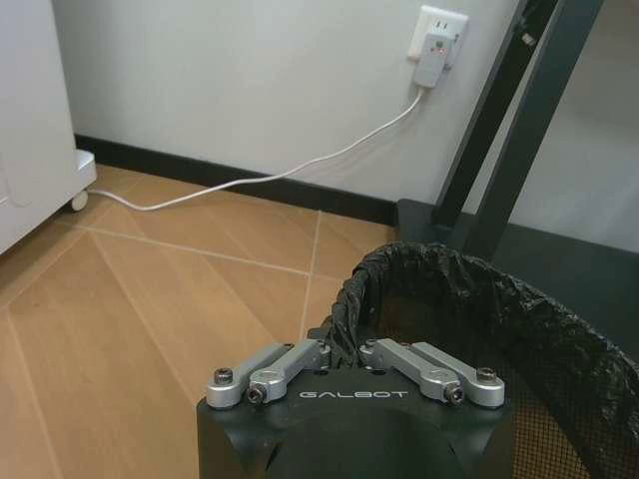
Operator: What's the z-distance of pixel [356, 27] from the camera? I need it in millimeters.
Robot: ~691 millimeters
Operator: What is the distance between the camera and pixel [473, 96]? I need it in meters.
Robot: ~0.740 meters
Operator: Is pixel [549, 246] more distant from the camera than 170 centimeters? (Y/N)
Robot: N
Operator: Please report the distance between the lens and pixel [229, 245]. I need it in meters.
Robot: ~0.734 meters
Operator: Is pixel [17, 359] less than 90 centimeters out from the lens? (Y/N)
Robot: Y
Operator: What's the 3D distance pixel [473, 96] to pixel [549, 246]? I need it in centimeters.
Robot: ~34.0 centimeters
